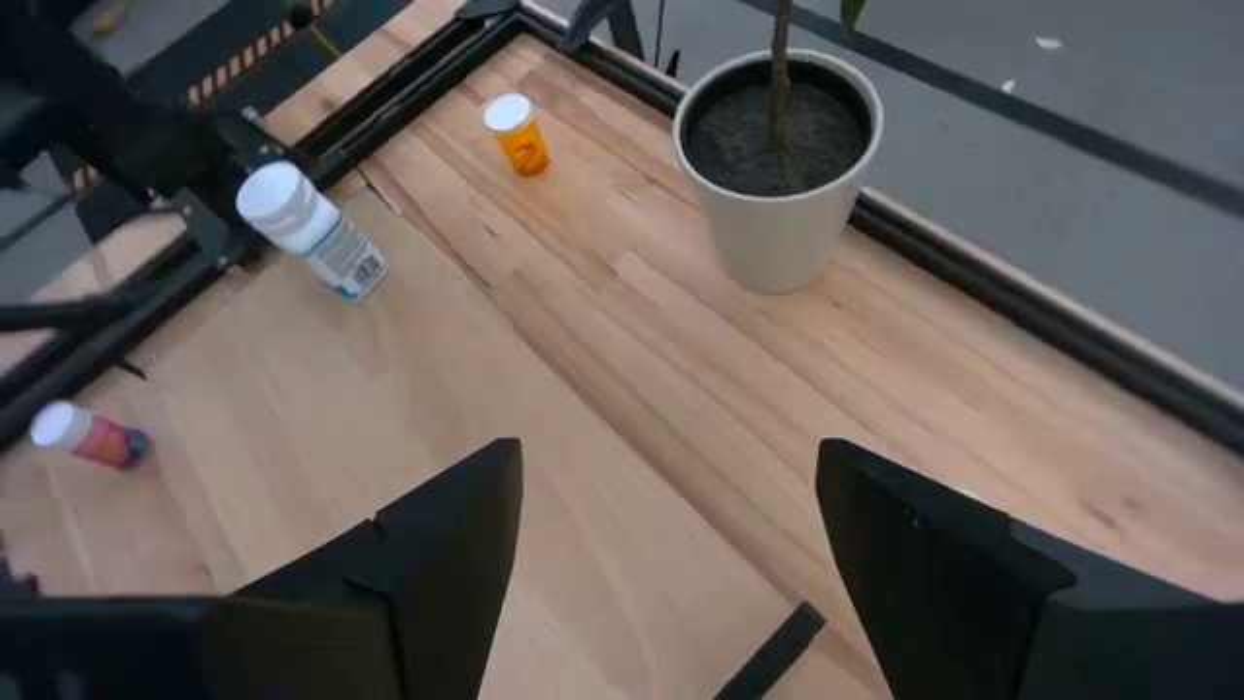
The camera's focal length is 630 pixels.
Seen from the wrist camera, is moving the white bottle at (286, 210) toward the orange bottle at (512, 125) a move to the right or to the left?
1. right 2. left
1
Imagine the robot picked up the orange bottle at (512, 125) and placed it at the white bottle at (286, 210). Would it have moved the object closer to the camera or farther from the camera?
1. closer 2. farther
1
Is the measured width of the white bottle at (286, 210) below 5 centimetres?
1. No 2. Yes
2
